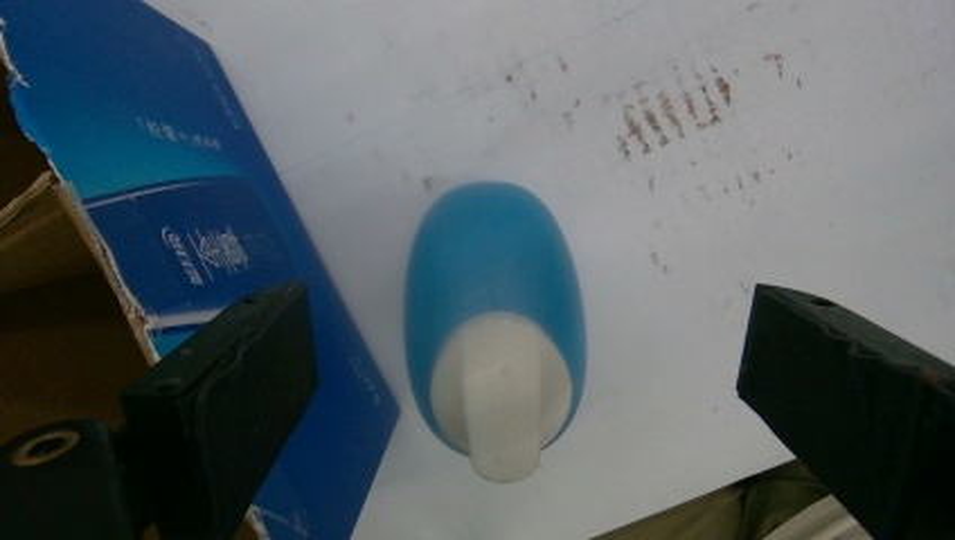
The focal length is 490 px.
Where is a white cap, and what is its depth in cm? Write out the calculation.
Location: (503, 390)
Opposite edges: (452, 333), (545, 443)
Apparent size = sqrt((545 - 452)^2 + (443 - 333)^2) = 144 px
Real size ≈ 3.3 cm
Depth = focal length * real size / apparent size = 490 * 3.3 / 144 = 11.2 cm
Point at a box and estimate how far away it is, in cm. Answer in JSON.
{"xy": [149, 226], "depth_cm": 15.4}
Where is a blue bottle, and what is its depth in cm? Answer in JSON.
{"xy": [496, 343], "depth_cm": 11.0}
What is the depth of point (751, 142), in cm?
28.9
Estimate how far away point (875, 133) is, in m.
0.289
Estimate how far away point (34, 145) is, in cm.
12.7
